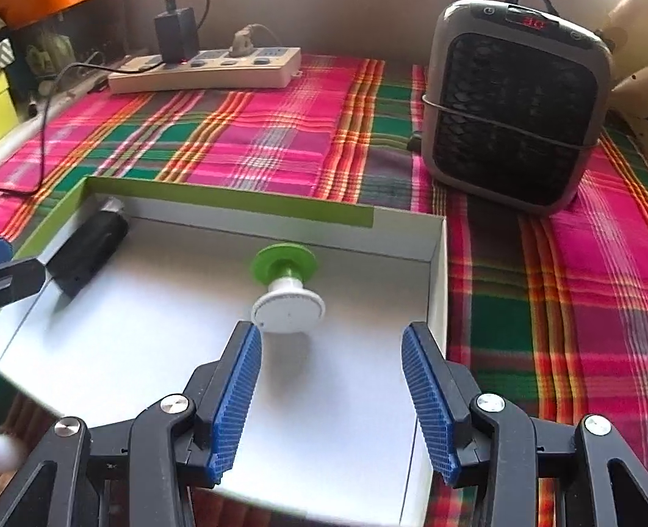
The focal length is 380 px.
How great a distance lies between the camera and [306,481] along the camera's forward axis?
0.137 meters

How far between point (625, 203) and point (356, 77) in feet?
1.041

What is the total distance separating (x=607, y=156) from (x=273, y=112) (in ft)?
1.146

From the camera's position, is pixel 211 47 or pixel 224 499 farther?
pixel 211 47

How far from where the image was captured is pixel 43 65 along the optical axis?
0.428 metres

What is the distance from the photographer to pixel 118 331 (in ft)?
0.602

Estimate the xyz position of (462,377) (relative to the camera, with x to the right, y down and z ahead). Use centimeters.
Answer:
(3.6, 3.0, 9.0)

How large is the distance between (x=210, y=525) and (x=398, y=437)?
0.090 m

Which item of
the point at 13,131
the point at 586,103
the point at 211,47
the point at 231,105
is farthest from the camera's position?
the point at 211,47

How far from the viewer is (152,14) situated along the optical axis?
1.630 ft

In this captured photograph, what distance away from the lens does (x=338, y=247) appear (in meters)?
0.216

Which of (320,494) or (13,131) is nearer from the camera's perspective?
(320,494)

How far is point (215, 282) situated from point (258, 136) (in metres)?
0.156

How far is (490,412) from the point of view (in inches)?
2.94

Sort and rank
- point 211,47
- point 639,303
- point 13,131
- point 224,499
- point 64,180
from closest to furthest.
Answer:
1. point 224,499
2. point 639,303
3. point 64,180
4. point 13,131
5. point 211,47

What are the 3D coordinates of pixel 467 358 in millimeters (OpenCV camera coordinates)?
(70, 48, 173)

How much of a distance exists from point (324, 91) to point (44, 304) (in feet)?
1.071

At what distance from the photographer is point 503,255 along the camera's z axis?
21.5 centimetres

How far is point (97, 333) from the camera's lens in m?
0.182

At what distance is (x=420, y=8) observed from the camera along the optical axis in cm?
40.6

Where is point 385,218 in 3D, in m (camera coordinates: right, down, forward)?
(0.032, -0.023, 0.193)

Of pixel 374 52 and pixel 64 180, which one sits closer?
pixel 64 180

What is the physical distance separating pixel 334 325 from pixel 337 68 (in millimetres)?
352
